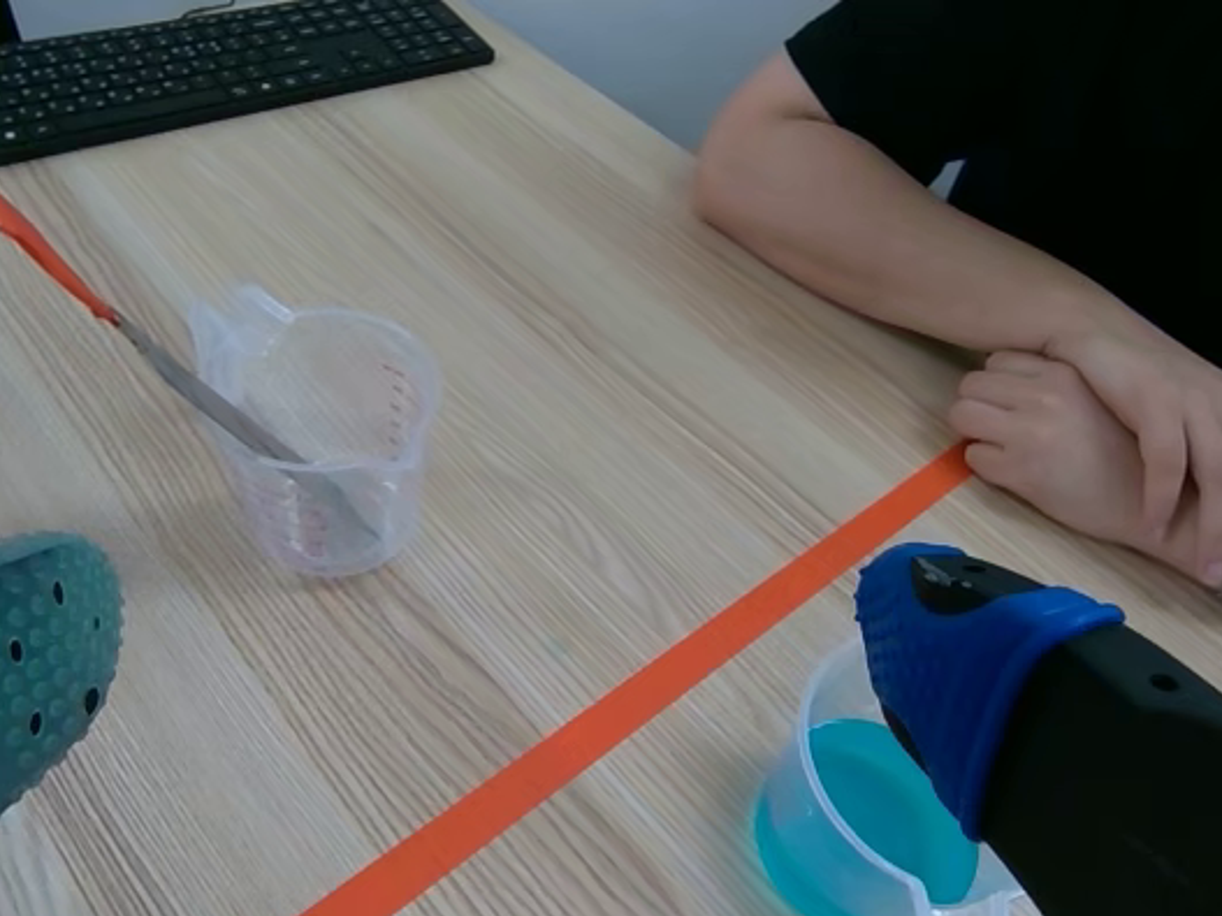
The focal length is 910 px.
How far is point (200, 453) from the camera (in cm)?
43.8
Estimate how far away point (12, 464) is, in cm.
41.8
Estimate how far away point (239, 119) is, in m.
0.625
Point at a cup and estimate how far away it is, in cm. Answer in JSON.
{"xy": [335, 381], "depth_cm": 40.2}
